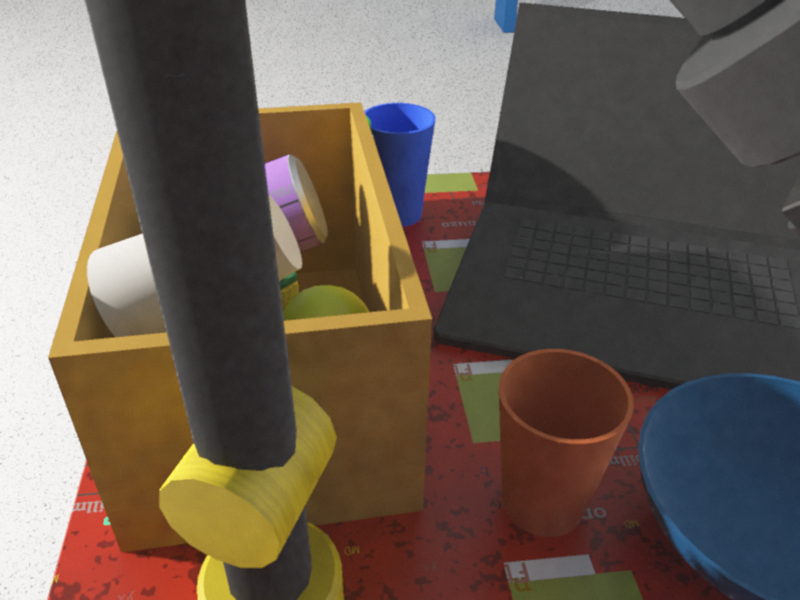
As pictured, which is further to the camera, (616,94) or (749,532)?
(616,94)

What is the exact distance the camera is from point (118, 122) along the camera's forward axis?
24.4cm

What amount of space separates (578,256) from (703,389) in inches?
9.32

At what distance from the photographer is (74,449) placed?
55.76 inches

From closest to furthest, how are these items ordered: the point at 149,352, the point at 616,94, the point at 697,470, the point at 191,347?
the point at 191,347 < the point at 149,352 < the point at 697,470 < the point at 616,94

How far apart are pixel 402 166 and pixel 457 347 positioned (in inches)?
8.23

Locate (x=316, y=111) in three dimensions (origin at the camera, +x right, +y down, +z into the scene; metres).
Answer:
(-0.071, -0.159, 0.626)

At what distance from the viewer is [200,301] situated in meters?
0.279

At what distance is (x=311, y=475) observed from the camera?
1.211 feet

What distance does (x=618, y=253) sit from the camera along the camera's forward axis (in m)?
0.741

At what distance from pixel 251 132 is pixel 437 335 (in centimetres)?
40.4

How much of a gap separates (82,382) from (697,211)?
0.623 m

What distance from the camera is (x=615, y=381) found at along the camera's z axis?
464 mm

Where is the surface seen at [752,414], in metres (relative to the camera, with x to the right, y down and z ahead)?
(0.255, 0.083, 0.536)

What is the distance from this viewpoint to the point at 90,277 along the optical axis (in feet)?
1.395

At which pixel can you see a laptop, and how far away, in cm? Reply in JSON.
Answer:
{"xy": [624, 215], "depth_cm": 78.6}

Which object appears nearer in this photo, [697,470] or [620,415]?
[620,415]

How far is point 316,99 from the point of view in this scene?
2.761 meters
